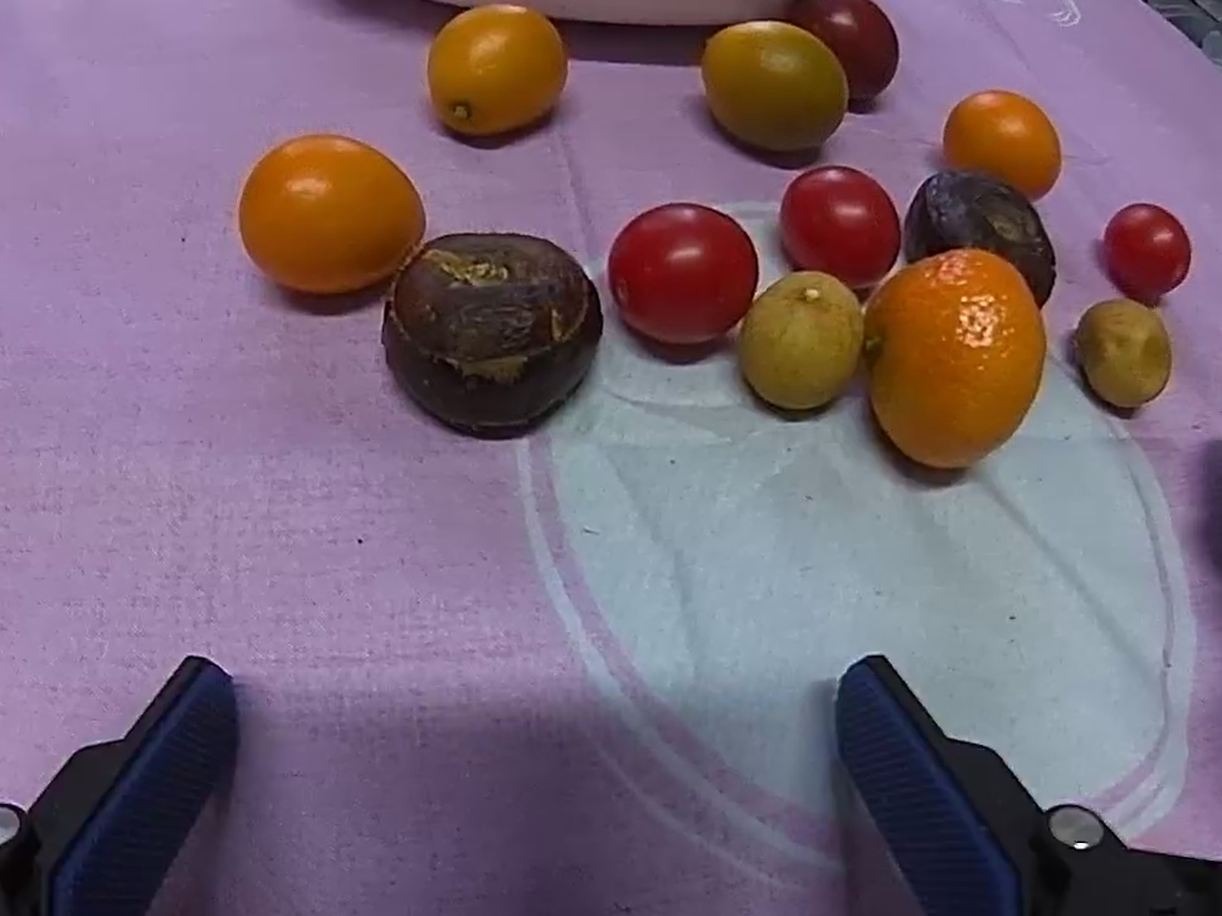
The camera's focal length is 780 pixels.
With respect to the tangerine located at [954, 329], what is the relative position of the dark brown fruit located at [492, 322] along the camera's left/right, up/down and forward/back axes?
Left 8.2 cm, up 0.1 cm, forward 1.3 cm

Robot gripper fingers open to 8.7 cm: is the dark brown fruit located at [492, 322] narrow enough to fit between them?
Yes

